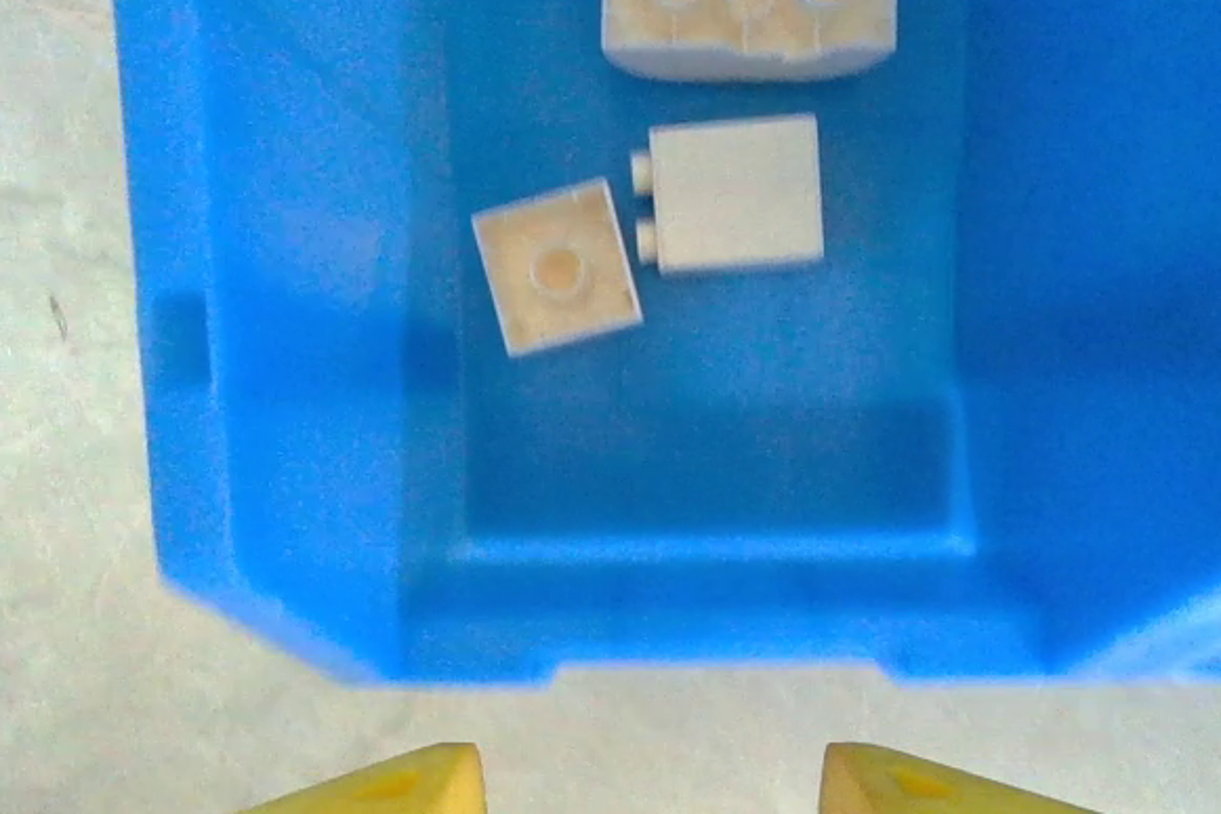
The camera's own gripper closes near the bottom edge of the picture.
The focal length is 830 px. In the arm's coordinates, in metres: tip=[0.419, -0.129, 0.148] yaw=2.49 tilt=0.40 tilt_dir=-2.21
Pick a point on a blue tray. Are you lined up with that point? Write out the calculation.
Blue tray: pixel (1013, 440)
Spot straight below the gripper: (649, 633)
Offset right in the picture ~ 0.084 m
Offset up in the picture ~ 0.036 m
Picture right, in the arm's axes = (cos(yaw), sin(yaw)) = (cos(2.49), sin(2.49)) = (-0.795, 0.606)
Picture up, in the arm's axes = (-sin(yaw), cos(yaw)) = (-0.606, -0.795)
Move = offset right * picture right + offset up * picture up = 0.084 * (-0.795, 0.606) + 0.036 * (-0.606, -0.795) = (-0.089, 0.022) m
Goal = tip + move = (0.419, -0.129) + (-0.089, 0.022) = (0.330, -0.107) m
Length of the move = sqrt((-0.089)**2 + 0.022**2) = 0.092 m
Lined up (within 0.02 m)? 0.092 >= 0.02, so no
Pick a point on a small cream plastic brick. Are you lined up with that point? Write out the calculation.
Small cream plastic brick: pixel (555, 257)
Spot straight below the gripper: (649, 633)
Offset right in the picture ~ -0.020 m
Offset up in the picture ~ 0.079 m
Picture right, in the arm's axes = (cos(yaw), sin(yaw)) = (cos(2.49), sin(2.49)) = (-0.795, 0.606)
Picture up, in the arm's axes = (-sin(yaw), cos(yaw)) = (-0.606, -0.795)
Move = offset right * picture right + offset up * picture up = -0.020 * (-0.795, 0.606) + 0.079 * (-0.606, -0.795) = (-0.032, -0.075) m
Goal = tip + move = (0.419, -0.129) + (-0.032, -0.075) = (0.387, -0.204) m
Length of the move = sqrt((-0.032)**2 + (-0.075)**2) = 0.082 m
Lined up (within 0.02 m)? 0.082 >= 0.02, so no
